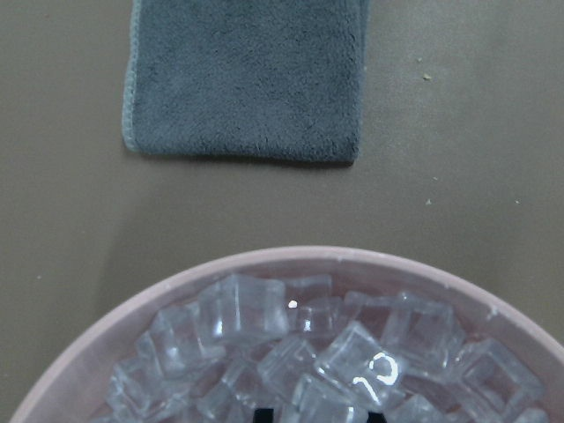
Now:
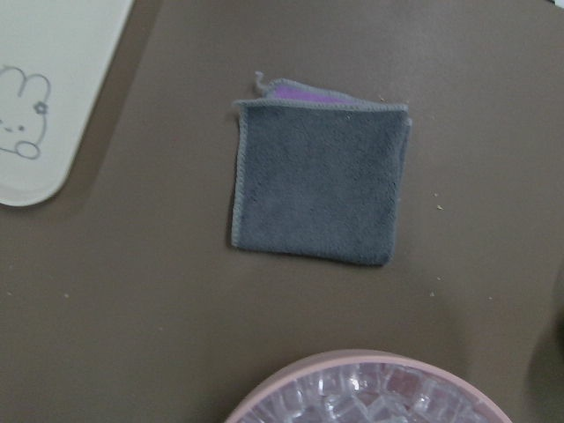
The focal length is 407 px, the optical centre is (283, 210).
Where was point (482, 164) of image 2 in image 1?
[483, 11]
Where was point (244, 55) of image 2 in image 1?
out of view
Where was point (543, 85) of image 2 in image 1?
out of view
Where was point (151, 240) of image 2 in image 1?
[18, 153]
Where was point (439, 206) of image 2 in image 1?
[426, 74]
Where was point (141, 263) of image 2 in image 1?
[6, 187]
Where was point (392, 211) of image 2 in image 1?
[354, 76]
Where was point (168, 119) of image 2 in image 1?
out of view
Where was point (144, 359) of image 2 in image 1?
[13, 322]
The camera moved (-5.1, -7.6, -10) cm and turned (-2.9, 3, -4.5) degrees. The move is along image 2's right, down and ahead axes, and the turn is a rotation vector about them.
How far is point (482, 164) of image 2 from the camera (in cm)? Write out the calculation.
In image 1: (483, 11)
Lens distortion: small
Without the rotation = (483, 11) rotated by (2.9, -3, 4.5) degrees = (477, 6)
Shift in y = 6 - 164 = -158 px
Pixels from centre = 6 - 210 = -204 px
Depth = (focal length * move down - pixels from centre * move ahead) / shift = (407 * (-7.6) - (-204) * (-10)) / (-158) = (-3093.2 - 2040) / (-158) = -5133.2 / (-158) = 32.5 cm
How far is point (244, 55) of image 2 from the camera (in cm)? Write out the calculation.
In image 1: out of view, so can't triangulate
Depth: about 31.9 cm
